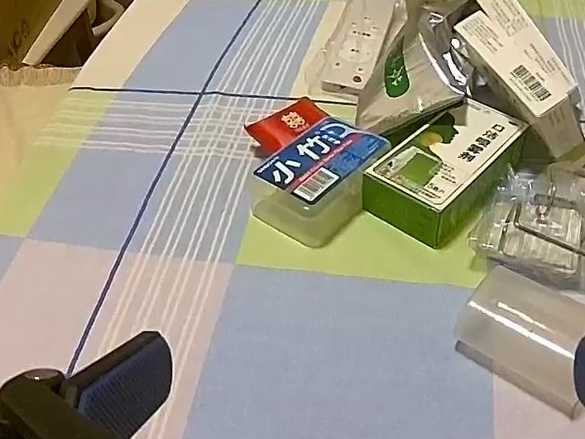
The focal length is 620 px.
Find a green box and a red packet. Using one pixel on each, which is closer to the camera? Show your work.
Green box: pixel (429, 185), depth: about 35.9 cm
Red packet: pixel (273, 133), depth: about 41.3 cm
Compare the depths: 35.9 < 41.3
Closer to the camera: green box
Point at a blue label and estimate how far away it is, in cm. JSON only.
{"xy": [328, 151], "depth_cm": 38.0}
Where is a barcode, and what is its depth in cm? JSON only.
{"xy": [521, 73], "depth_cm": 39.1}
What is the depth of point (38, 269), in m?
0.341
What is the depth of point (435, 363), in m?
0.307
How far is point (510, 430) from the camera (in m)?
0.278
